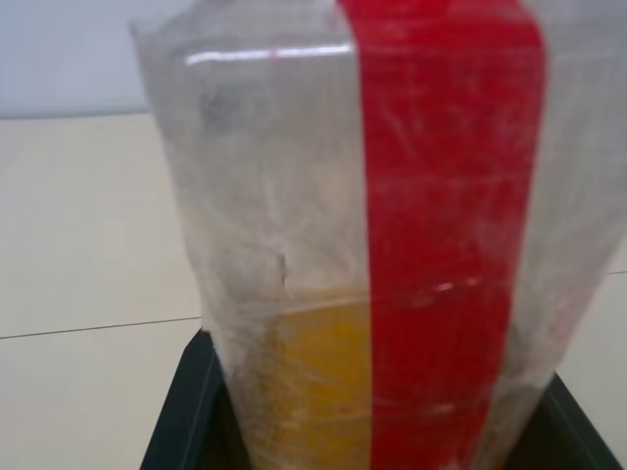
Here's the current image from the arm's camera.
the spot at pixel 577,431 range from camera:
63 millimetres
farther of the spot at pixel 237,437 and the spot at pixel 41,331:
the spot at pixel 41,331
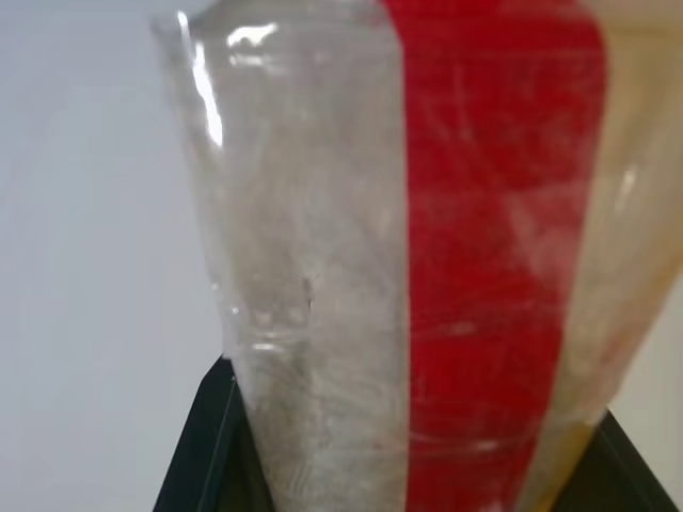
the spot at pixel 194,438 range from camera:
62 millimetres
